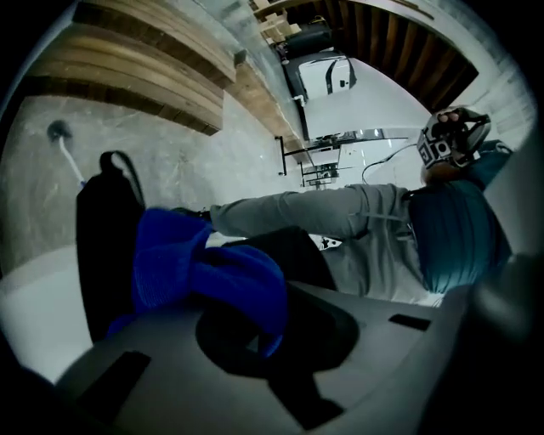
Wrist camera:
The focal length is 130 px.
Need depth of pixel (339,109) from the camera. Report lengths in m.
Around 1.655 m.
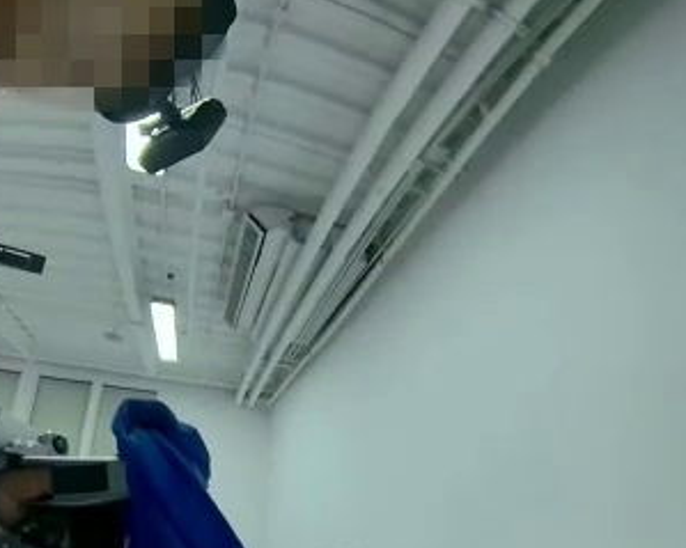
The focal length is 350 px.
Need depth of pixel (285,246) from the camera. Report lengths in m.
Around 2.142 m.
